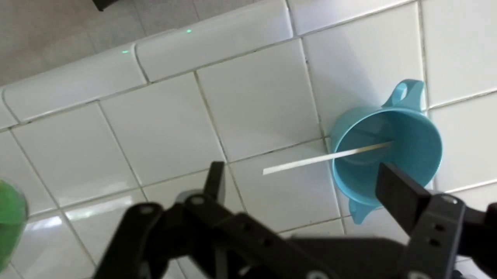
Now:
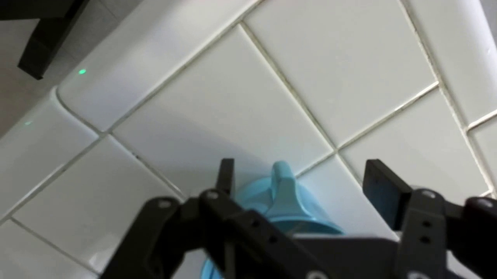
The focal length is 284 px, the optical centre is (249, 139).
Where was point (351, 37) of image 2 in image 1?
[473, 36]
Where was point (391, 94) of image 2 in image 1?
[477, 83]
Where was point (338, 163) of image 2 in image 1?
hidden
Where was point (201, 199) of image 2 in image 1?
on the gripper
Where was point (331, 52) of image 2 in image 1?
[457, 41]
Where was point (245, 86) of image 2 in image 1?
[398, 42]
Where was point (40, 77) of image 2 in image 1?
[101, 10]
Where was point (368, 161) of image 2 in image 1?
moved
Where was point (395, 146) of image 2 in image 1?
[464, 121]
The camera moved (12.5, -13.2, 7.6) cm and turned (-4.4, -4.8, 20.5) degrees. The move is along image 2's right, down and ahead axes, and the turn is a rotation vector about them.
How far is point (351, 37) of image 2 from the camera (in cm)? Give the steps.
Match in image 1: (473, 36)
Lens distortion: small
With the camera's turn undone = (473, 36) rotated by (4.4, 4.8, -20.5) degrees = (463, -83)
Disparity in y = -83 - 37 = -120 px
Pixels from centre = -83 - 139 = -222 px
Depth = (focal length * move down - pixels from centre * move ahead) / disparity = (284 * (-13.2) - (-222) * 7.6) / (-120) = (-3748.8 - (-1687.2)) / (-120) = -2061.6 / (-120) = 17.2 cm
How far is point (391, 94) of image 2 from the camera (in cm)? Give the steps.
Match in image 1: (477, 83)
Lens distortion: small
With the camera's turn undone = (477, 83) rotated by (4.4, 4.8, -20.5) degrees = (484, -34)
Disparity in y = -34 - 94 = -128 px
Pixels from centre = -34 - 139 = -173 px
Depth = (focal length * move down - pixels from centre * move ahead) / disparity = (284 * (-13.2) - (-173) * 7.6) / (-128) = (-3748.8 - (-1314.8)) / (-128) = -2434 / (-128) = 19.0 cm
